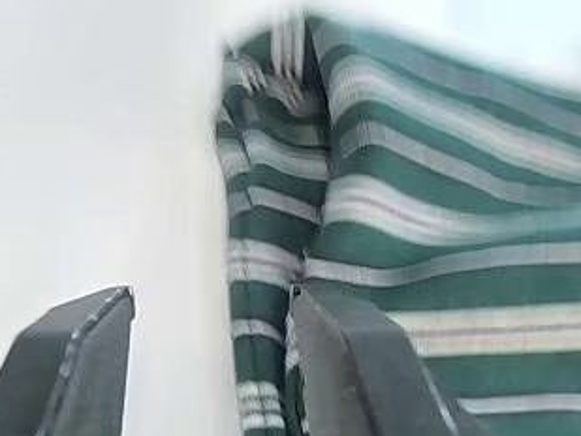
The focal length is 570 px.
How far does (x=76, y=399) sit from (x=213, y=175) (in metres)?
0.152

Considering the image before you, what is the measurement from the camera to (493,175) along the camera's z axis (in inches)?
8.67

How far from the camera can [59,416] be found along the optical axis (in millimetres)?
58

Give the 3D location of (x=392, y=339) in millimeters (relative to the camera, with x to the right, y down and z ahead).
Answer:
(12, 15, 73)

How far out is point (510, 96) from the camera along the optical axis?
255 mm

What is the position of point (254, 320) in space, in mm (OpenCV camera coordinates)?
(-11, 31, 169)

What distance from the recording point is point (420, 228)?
19.0 centimetres

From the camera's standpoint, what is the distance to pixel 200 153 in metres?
0.215

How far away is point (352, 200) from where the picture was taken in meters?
0.188

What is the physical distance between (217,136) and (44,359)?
0.164 meters

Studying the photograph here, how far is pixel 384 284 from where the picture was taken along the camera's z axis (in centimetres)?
17.3

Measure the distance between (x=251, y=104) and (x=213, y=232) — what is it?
0.195ft

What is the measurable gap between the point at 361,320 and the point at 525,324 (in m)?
0.118

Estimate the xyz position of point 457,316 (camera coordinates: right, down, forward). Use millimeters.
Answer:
(49, 30, 177)

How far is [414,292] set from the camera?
175 mm

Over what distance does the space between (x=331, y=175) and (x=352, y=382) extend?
0.460 feet

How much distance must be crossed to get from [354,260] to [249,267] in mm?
33

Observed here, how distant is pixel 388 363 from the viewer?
0.069 m
